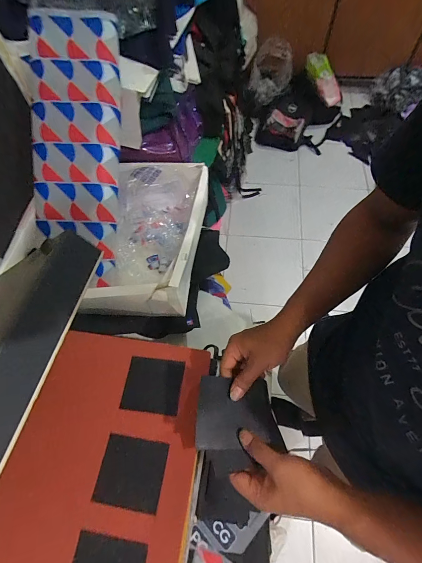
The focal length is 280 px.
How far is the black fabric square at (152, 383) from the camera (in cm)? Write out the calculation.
Endpoints: (125, 381), (180, 390)
Physical size ~ 9.8 cm
Size in the image = sqrt((180 - 125)**2 + (390 - 381)**2) = 56 px
Distance from the camera = focal length * physical size / size in the image = 280 * 9.8 / 56 = 49.0 cm
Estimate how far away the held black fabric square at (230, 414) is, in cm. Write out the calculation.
Endpoints: (197, 413), (271, 413)
Physical size ~ 10.0 cm
Size in the image = 271 - 197 = 74 px
Distance from the camera = focal length * physical size / size in the image = 280 * 10.0 / 74 = 37.8 cm
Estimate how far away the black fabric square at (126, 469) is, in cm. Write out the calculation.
Endpoints: (137, 437), (122, 508)
Physical size ~ 11.1 cm
Size in the image = sqrt((137 - 122)**2 + (508 - 437)**2) = 73 px
Distance from the camera = focal length * physical size / size in the image = 280 * 11.1 / 73 = 42.6 cm
